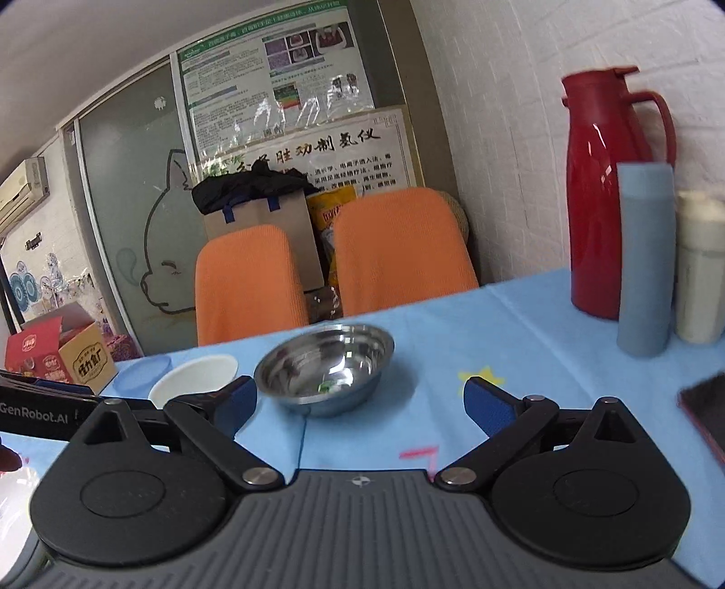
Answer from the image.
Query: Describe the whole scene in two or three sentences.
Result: A table with a light blue cover holds bowls, a tall red jug and some other containers, with black gripper parts in the foreground. Two orange chair backs stand on the far side of the table. Behind them are a white brick wall, posters with writing and a glass panel with the outline of an animal on it.
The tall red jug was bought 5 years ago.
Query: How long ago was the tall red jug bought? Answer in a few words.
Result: 5 years ago
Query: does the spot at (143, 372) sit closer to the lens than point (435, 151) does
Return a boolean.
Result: true
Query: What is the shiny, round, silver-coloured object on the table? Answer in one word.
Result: Bowl
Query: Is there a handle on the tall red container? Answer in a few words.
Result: Yes, it has one.
